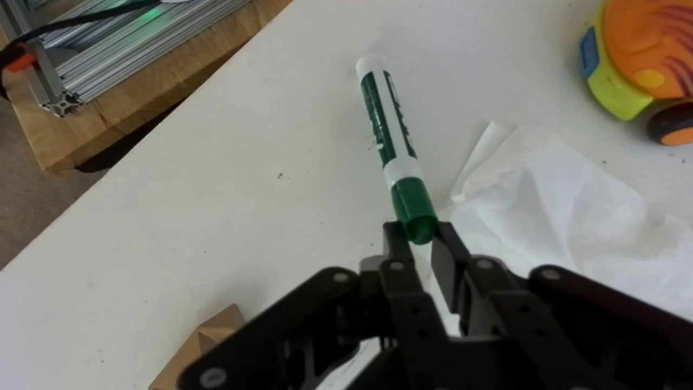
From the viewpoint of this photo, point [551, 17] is 24 cm away.
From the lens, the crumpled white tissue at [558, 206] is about 20 cm away.
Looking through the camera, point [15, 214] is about 129 cm away.
